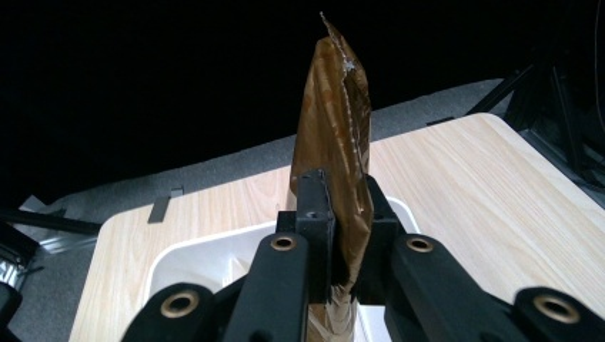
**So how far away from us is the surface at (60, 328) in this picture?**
40.7 inches

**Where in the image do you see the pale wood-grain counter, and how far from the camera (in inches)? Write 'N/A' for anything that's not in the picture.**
(500, 193), 14.8 inches

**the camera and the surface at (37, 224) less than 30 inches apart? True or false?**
false

